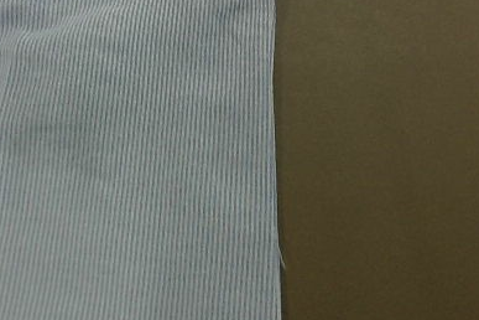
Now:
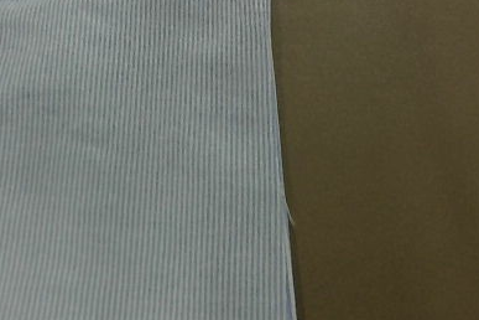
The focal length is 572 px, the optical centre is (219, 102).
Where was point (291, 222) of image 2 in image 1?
[283, 266]
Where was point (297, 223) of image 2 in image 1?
[288, 267]
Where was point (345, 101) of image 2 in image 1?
[339, 151]
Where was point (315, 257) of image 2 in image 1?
[302, 299]
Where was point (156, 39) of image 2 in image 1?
[164, 78]
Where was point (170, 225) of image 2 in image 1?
[170, 261]
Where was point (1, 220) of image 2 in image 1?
[13, 247]
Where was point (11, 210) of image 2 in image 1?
[22, 238]
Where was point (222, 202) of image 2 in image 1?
[219, 243]
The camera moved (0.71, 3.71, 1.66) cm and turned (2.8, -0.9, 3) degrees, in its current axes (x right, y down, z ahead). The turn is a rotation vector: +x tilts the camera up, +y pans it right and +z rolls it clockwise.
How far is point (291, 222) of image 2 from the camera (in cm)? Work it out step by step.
Same point in image 1: (283, 266)
Lens distortion: small
Without the rotation = (283, 266) rotated by (-2.8, 0.9, -3) degrees = (303, 293)
Disparity in y = 293 - 222 = 71 px
Pixels from centre = 293 - 102 = 191 px
Depth = (focal length × move down - pixels from centre × move ahead) / disparity = (572 × 3.71 - 191 × 1.66) / 71 = (2122.12 - 317.06) / 71 = 1805.06 / 71 = 25.4 cm
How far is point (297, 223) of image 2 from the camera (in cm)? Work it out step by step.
Same point in image 1: (288, 267)
Lens distortion: small
Without the rotation = (288, 267) rotated by (-2.8, 0.9, -3) degrees = (308, 294)
Disparity in y = 294 - 223 = 71 px
Pixels from centre = 294 - 102 = 192 px
Depth = (focal length × move down - pixels from centre × move ahead) / disparity = (572 × 3.71 - 192 × 1.66) / 71 = (2122.12 - 318.72) / 71 = 1803.4 / 71 = 25.4 cm
